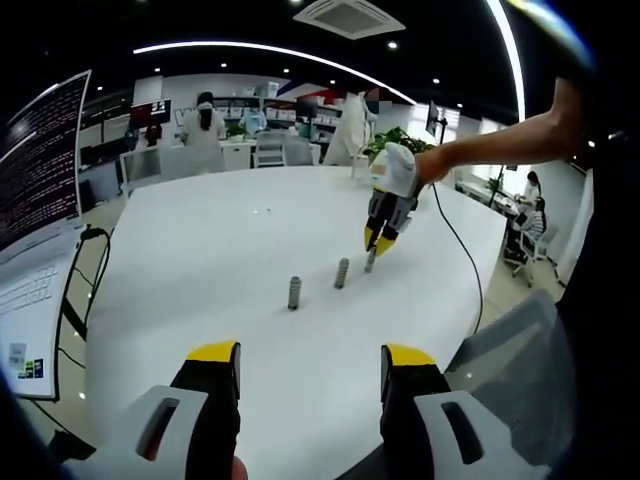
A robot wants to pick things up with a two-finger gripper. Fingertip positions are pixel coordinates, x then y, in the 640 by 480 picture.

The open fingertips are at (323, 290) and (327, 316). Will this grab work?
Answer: No

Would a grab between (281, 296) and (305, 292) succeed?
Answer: Yes

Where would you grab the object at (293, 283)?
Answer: [[280, 293], [307, 295]]

